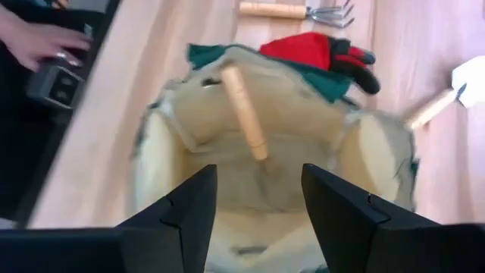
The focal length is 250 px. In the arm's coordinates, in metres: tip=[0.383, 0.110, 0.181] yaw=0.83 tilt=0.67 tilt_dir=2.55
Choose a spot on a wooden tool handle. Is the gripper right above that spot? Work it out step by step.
Wooden tool handle: pixel (244, 111)
Going straight down, the gripper lands at: (269, 198)
Offset right in the picture ≈ -0.017 m
Offset up in the picture ≈ 0.060 m
Picture right, in the arm's axes = (cos(yaw), sin(yaw)) = (cos(0.83), sin(0.83)) = (0.675, 0.738)
Picture up, in the arm's axes = (-sin(yaw), cos(yaw)) = (-0.738, 0.675)
Move = offset right · picture right + offset up · picture up = -0.017 · (0.675, 0.738) + 0.060 · (-0.738, 0.675) = (-0.056, 0.028) m
Goal = tip + move = (0.383, 0.110) + (-0.056, 0.028) = (0.327, 0.138) m
Distance to move = √((-0.056)² + 0.028²) = 0.063 m
Lined up (within 0.02 m)? 0.063 ≥ 0.02, so no
